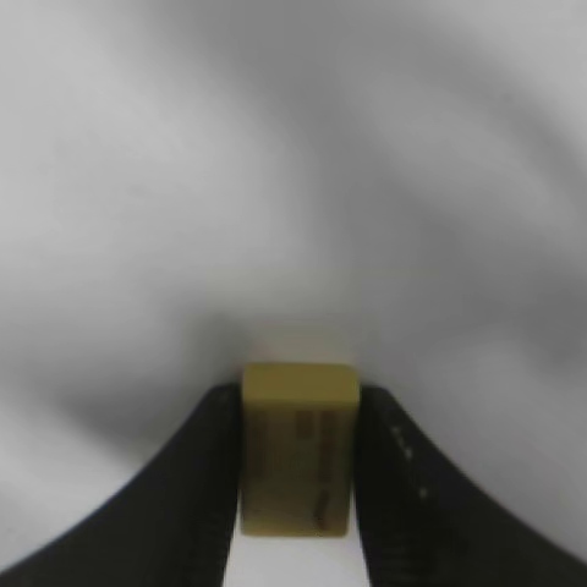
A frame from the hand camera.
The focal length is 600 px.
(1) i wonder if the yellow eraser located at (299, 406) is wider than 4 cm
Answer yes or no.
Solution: No
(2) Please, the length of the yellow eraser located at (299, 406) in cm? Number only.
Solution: 3.3
